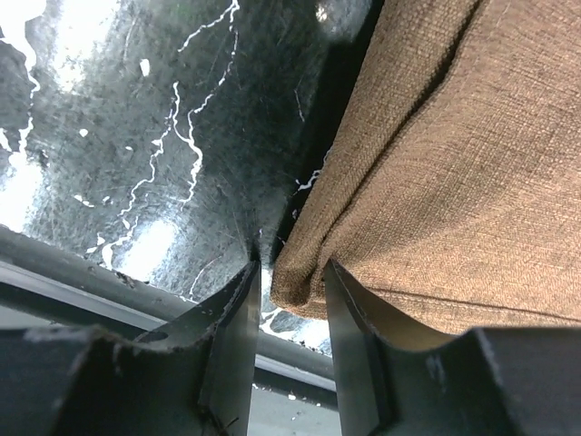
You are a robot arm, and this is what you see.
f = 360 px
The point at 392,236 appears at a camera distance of 13.6 centimetres.
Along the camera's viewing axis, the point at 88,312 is 16.6 centimetres out.
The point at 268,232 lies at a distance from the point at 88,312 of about 9.8 centimetres.
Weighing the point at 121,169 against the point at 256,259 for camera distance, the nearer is the point at 121,169.
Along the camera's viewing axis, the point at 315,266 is 14.1 centimetres out.
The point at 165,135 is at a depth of 11.3 centimetres.
